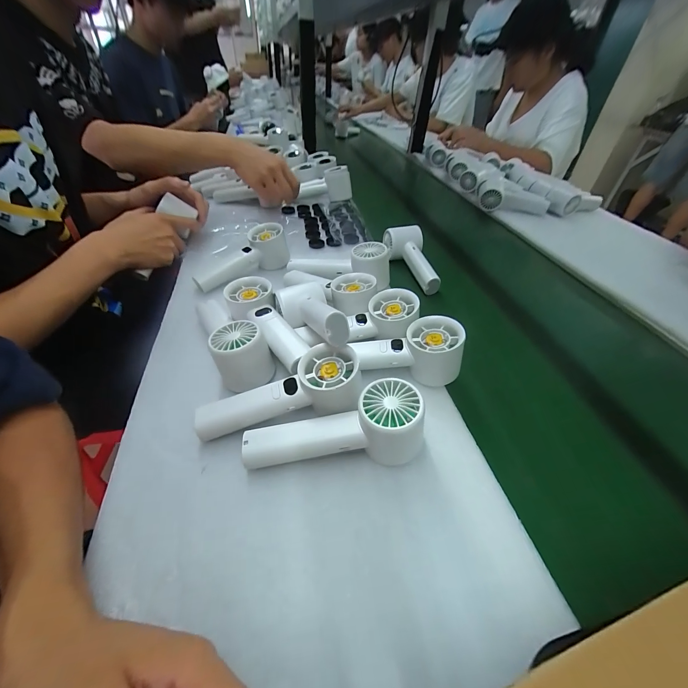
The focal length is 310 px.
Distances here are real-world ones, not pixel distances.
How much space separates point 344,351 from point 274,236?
0.289 meters

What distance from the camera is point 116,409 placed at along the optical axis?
2.315 ft

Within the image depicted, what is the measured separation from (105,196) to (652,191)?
2707 mm

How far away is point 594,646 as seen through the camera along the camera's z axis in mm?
151

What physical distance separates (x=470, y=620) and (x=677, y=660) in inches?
3.83

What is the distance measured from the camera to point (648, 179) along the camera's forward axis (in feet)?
6.044

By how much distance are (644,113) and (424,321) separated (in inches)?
105.30

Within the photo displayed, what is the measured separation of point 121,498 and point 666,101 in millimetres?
2977

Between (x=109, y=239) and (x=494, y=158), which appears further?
(x=494, y=158)

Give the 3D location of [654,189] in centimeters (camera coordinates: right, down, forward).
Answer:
(183.5, -91.2, 185.6)

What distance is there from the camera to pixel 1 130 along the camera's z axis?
1.108ft

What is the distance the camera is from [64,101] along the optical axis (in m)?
0.545

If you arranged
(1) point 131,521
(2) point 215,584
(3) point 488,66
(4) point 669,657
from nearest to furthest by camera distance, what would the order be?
(4) point 669,657
(2) point 215,584
(1) point 131,521
(3) point 488,66

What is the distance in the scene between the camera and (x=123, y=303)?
24.60 inches

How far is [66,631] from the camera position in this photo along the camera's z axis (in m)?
0.154

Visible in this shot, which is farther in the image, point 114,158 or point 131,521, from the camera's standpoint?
point 114,158

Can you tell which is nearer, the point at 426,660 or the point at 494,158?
the point at 426,660

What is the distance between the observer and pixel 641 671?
150mm

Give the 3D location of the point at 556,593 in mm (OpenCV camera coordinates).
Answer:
(144, 170, 213)

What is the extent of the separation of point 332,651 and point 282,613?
3.8 centimetres

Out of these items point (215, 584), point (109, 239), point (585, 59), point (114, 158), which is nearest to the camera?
point (215, 584)

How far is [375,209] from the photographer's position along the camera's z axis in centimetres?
104.6

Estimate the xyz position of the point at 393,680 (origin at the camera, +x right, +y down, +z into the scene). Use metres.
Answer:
(0.028, 0.193, 0.180)
